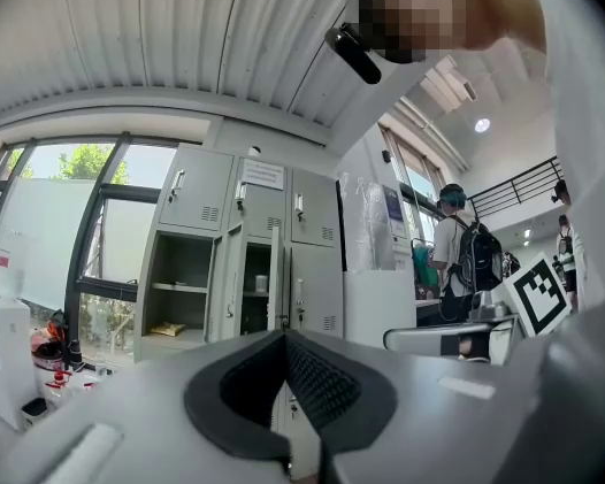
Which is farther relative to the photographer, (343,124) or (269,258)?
(343,124)

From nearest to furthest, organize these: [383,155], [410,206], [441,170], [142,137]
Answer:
[142,137] → [383,155] → [410,206] → [441,170]

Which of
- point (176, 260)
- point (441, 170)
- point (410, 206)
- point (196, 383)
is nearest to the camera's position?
point (196, 383)

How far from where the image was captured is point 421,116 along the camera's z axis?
3.503 m

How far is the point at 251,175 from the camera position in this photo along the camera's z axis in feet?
2.669

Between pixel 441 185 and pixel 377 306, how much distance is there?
5.893 meters

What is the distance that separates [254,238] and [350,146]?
65.56 inches

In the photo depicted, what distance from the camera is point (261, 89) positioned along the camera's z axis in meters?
1.335

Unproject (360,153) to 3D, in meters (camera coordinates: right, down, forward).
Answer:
(0.795, -1.195, 2.171)

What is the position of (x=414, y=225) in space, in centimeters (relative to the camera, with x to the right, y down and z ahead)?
(204.2, -30.0, 289.8)

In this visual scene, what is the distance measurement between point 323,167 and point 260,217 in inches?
49.53

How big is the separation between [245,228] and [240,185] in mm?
379

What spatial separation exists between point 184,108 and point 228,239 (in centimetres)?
163.0

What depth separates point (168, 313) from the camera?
68.9cm

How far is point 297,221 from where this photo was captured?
33.69 inches

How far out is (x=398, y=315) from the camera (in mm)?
912

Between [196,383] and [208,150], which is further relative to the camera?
[208,150]

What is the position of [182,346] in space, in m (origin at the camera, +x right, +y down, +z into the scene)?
(-0.436, 0.387, 0.490)

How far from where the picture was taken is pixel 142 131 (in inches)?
46.31

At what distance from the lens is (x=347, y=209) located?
3.477 feet

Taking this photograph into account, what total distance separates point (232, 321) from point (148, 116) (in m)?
1.968

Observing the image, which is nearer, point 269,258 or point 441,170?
point 269,258

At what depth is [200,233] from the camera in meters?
0.639
